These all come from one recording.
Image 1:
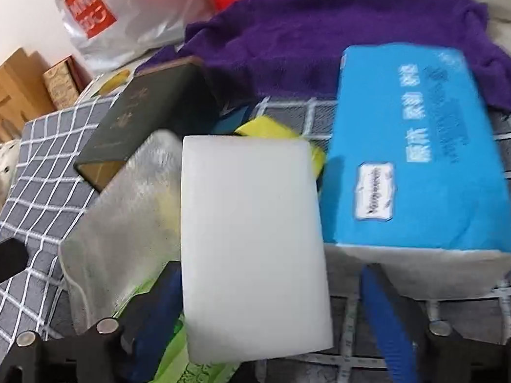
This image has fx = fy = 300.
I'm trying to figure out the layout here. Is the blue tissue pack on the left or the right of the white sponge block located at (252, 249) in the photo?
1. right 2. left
1
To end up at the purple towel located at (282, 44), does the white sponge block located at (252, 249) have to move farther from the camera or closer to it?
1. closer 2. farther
2
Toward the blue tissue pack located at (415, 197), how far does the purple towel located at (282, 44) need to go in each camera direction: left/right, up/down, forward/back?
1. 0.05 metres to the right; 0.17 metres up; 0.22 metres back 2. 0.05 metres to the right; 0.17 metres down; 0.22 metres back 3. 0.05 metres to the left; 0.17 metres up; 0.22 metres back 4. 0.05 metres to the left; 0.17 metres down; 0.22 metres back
2
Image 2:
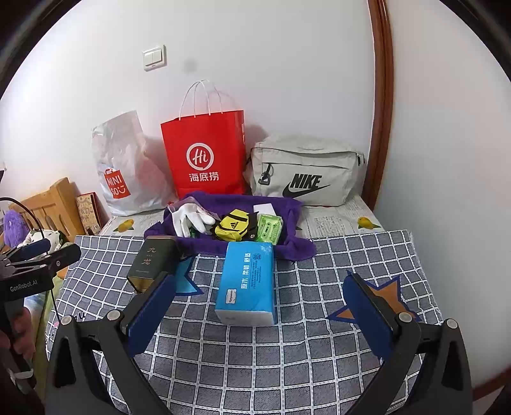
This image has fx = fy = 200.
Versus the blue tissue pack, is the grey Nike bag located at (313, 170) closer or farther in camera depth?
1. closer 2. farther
2
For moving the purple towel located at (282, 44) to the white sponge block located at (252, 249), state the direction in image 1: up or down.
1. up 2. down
2
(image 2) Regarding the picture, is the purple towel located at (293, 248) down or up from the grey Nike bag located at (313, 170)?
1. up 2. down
2
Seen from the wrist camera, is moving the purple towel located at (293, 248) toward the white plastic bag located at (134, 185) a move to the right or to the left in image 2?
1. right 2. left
2
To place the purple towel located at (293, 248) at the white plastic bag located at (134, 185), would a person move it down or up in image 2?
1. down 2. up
2
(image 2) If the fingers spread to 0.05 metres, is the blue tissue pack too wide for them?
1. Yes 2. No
1
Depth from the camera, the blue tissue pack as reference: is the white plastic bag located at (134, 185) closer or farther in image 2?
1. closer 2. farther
2
